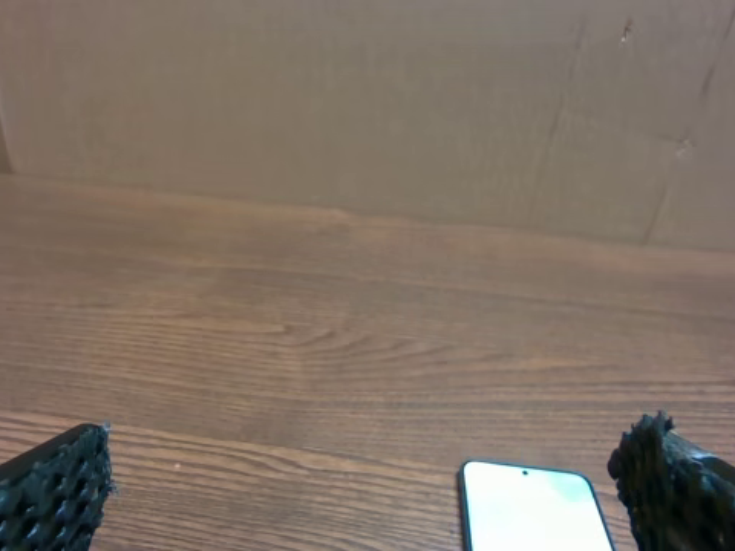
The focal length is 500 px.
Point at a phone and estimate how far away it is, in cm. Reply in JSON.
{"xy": [530, 510], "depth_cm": 26.7}
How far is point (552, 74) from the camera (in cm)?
52.8
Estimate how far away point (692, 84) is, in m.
0.521
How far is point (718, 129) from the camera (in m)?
0.541
